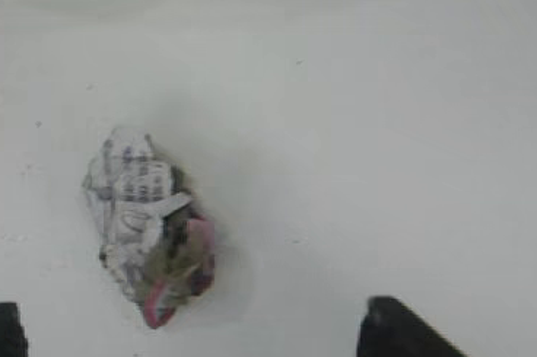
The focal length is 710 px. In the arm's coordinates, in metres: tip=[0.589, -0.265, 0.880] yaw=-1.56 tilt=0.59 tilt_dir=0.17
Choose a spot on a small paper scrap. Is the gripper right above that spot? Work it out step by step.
Small paper scrap: at (156, 249)
Spot straight below the gripper: (216, 302)
Gap right in the picture ≈ -0.015 m
Gap up in the picture ≈ 0.015 m
Picture right, in the arm's axes = (cos(yaw), sin(yaw)) = (cos(-1.56), sin(-1.56)) = (0.011, -1.000)
Picture up, in the arm's axes = (-sin(yaw), cos(yaw)) = (1.000, 0.011)
Move = gap right × picture right + gap up × picture up = -0.015 × (0.011, -1.000) + 0.015 × (1.000, 0.011) = (0.015, 0.015) m
Goal = tip + move = (0.589, -0.265) + (0.015, 0.015) = (0.604, -0.250) m
Length of the move = √(0.015² + 0.015²) = 0.021 m
Lined up (within 0.02 m)? 0.021 ≥ 0.02, so no
